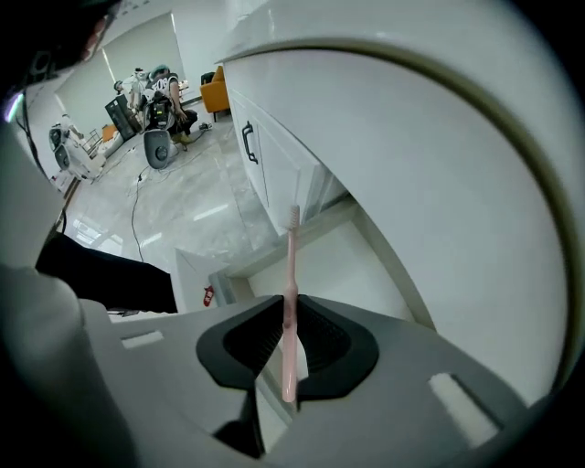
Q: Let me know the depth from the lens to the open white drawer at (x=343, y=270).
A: Around 21.4 cm.
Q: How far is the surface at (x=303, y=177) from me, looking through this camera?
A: Estimated at 17.6 cm.
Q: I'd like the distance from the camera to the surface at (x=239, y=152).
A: The surface at (x=239, y=152) sits about 112.9 cm away.
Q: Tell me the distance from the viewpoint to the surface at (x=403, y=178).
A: The camera is 6.7 cm from the surface at (x=403, y=178).
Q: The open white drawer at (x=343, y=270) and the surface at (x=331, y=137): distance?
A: Roughly 18.8 cm.
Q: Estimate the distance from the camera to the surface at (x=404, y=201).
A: The surface at (x=404, y=201) sits about 7.3 cm away.
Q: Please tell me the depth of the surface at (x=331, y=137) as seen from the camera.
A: Roughly 10.6 cm.
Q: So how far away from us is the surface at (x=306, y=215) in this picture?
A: The depth is 22.2 cm.
